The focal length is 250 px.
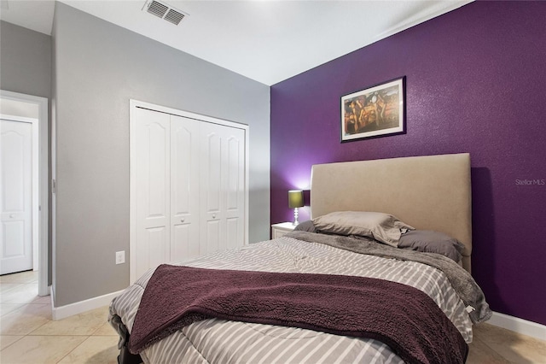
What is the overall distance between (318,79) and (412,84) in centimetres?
123

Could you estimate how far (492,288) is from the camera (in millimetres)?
2062

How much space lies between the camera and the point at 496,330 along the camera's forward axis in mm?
1980

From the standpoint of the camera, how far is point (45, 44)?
260 centimetres

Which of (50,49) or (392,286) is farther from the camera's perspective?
(50,49)

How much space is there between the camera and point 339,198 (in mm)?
2848

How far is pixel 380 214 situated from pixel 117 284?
8.87ft

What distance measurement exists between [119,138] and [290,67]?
7.63 feet

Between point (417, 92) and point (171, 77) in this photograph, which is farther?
point (171, 77)

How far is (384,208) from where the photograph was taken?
2484mm

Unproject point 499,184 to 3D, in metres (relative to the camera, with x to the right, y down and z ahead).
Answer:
(1.86, 0.02, 2.03)

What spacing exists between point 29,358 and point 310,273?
199 centimetres

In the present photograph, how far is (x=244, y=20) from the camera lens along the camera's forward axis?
2.44 metres

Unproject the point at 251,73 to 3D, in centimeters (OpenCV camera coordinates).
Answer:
(-32, -158, 361)

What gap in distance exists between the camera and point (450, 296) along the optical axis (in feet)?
4.63

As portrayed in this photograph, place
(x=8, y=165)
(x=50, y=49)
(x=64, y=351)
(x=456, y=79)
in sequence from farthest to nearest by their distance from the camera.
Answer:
1. (x=8, y=165)
2. (x=50, y=49)
3. (x=456, y=79)
4. (x=64, y=351)

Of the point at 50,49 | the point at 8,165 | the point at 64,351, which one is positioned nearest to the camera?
the point at 64,351

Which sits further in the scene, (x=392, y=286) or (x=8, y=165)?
(x=8, y=165)

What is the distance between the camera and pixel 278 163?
3.88 metres

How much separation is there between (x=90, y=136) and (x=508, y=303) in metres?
3.94

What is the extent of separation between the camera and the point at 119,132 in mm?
2521

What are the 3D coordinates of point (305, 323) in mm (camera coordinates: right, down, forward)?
(115, 494, 862)

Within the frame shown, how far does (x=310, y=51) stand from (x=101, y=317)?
351 cm
